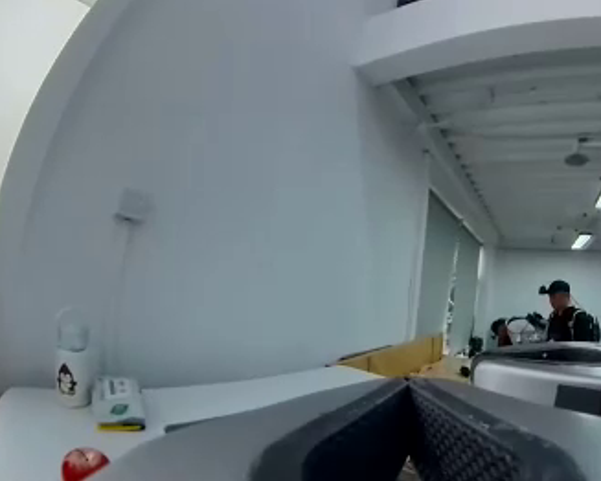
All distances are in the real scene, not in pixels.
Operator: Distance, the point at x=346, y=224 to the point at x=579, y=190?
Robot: Roughly 2.96 meters.
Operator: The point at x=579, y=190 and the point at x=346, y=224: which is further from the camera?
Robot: The point at x=579, y=190 lies farther out.
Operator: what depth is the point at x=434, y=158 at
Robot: About 2.28 meters.
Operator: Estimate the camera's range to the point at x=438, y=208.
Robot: Maybe 2.96 meters.
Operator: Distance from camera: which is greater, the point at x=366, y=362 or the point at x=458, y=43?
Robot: My answer is the point at x=366, y=362.
